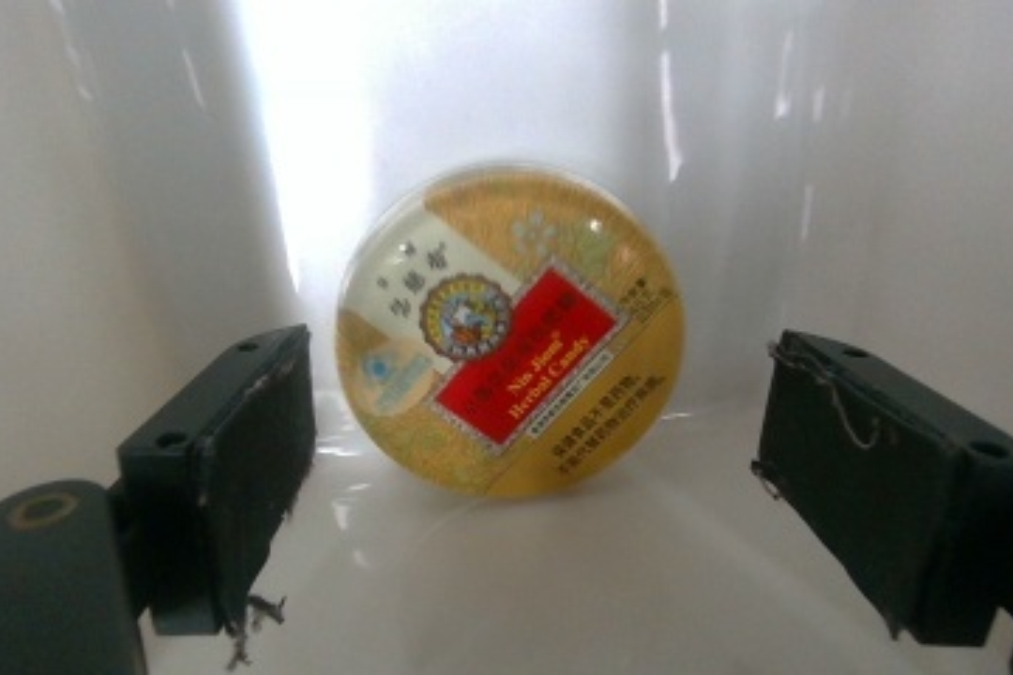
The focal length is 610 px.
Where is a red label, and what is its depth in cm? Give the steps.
Position in the image: (496, 389)
Edge pixels: (467, 424), (584, 294)
Span in the image = √((584 − 467)² + (424 − 294)²) = 175 px
True span ≈ 3.6 cm
Depth = focal length × true span ÷ span in the image = 610 × 3.6 ÷ 175 = 12.5 cm
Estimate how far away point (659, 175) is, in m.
0.14
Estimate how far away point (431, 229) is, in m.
0.11
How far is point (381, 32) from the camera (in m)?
0.13
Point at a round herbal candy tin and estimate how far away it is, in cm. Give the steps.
Position in the image: (513, 316)
Edge pixels: (339, 331), (682, 331)
Span in the image = 682 − 339 = 343 px
True span ≈ 6.7 cm
Depth = focal length × true span ÷ span in the image = 610 × 6.7 ÷ 343 = 11.9 cm
